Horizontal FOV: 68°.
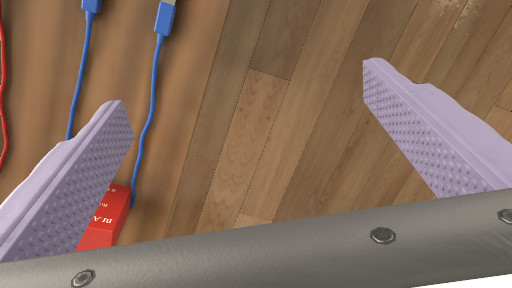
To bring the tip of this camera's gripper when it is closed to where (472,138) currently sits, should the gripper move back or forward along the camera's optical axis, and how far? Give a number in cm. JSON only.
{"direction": "back", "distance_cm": 9.2}

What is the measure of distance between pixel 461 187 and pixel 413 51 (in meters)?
1.222

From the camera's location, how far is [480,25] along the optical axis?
1.179 meters

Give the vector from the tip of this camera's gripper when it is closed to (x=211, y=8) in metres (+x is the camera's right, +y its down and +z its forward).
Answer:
(-0.034, -0.100, 0.140)

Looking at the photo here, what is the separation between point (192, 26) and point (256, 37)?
0.847 meters

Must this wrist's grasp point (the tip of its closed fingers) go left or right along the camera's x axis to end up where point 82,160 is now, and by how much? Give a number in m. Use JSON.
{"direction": "left", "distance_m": 0.063}

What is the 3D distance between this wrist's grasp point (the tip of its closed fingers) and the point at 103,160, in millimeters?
79

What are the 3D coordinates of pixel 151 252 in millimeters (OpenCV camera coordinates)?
(-21, 22, 78)

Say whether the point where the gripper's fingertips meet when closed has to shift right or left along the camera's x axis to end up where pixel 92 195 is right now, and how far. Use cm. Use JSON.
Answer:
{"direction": "left", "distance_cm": 6.1}

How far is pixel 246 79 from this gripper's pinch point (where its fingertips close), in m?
1.042

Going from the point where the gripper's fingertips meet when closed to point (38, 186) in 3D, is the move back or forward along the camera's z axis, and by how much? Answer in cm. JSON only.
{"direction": "back", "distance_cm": 7.6}

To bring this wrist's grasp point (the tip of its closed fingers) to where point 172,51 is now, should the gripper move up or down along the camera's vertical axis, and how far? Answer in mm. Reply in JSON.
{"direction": "up", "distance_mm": 65}

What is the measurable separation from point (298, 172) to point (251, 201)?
216 millimetres

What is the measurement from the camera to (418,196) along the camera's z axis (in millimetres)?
1481

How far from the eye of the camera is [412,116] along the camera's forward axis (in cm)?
14.2

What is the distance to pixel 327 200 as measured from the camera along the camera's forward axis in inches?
57.98

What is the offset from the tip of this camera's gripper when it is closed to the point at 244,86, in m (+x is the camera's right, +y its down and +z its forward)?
(-0.031, -0.165, 1.036)

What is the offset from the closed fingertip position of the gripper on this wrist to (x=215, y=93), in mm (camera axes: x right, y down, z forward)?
(-127, -143, 1043)

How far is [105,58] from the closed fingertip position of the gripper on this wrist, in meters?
0.218

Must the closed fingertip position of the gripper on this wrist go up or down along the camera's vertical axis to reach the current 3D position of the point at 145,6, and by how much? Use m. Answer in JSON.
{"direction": "up", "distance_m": 0.101}
